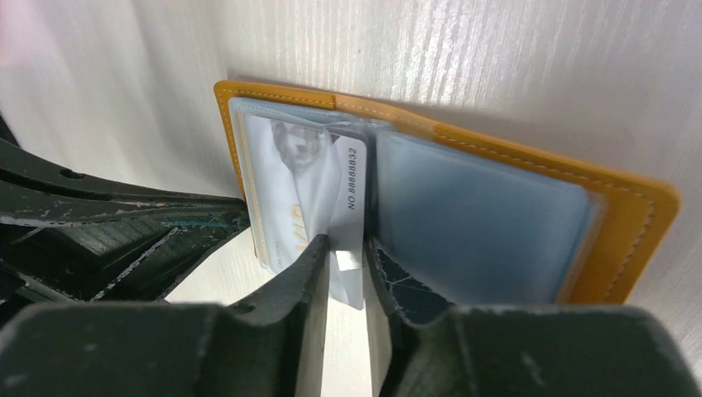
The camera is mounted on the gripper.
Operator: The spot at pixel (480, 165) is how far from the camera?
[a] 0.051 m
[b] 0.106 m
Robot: b
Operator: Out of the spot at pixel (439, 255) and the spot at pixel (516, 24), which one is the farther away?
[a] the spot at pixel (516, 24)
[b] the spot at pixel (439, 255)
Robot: b
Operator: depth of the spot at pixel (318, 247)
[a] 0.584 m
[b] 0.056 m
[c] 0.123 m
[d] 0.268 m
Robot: c
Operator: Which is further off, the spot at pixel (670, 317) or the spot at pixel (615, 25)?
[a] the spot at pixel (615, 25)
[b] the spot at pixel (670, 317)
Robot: b
